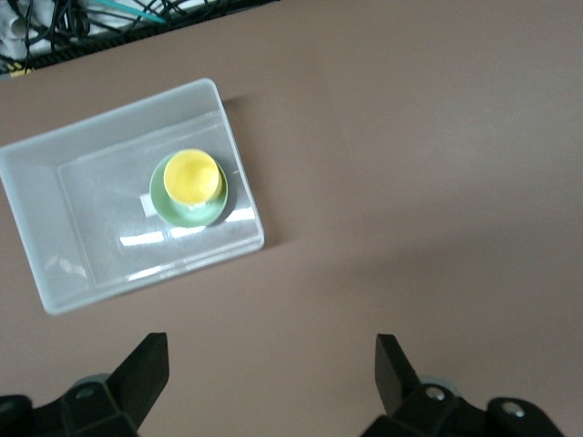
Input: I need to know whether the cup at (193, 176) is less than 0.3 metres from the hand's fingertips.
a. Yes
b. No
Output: b
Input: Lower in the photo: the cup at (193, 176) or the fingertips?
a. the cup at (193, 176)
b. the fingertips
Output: b
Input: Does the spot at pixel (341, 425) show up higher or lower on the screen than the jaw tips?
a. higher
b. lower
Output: b
